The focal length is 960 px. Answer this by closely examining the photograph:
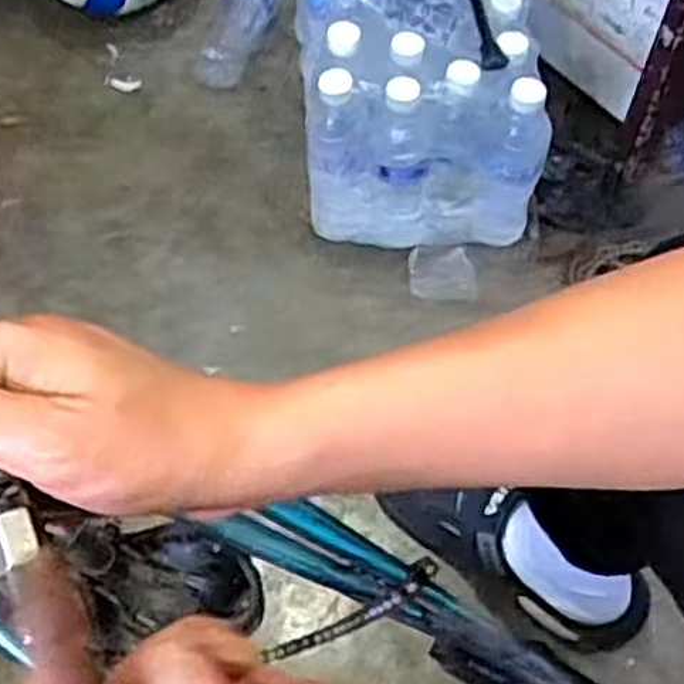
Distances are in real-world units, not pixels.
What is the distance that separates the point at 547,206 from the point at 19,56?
0.665 meters

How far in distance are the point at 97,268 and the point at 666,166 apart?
665 millimetres

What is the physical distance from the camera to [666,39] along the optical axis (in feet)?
3.029

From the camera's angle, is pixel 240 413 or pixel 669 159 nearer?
pixel 240 413

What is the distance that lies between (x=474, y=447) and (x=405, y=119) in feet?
2.002

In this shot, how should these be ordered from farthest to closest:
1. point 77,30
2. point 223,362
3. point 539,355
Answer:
1. point 77,30
2. point 223,362
3. point 539,355

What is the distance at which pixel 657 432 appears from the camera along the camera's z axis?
342 mm

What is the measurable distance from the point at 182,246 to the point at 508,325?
2.477 ft

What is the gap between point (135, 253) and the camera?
41.83 inches

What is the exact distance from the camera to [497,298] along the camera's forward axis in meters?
1.046

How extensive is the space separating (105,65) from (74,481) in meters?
0.952

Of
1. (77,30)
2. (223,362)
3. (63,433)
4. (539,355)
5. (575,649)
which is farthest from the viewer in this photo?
(77,30)

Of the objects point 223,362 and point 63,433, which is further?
point 223,362

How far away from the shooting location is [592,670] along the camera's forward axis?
0.849 m

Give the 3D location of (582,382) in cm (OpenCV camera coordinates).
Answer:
(8.6, 1.4, 34.0)

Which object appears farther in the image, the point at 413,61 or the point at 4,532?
the point at 413,61

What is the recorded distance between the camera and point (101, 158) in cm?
111.9

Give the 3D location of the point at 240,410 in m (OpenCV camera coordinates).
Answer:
(-0.036, 0.024, 0.338)

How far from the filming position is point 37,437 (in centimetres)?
31.3

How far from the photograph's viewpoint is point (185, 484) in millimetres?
330

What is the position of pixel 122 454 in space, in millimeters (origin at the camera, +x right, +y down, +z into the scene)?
(-72, 37, 320)

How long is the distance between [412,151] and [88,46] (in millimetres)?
489

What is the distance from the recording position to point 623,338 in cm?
34.3
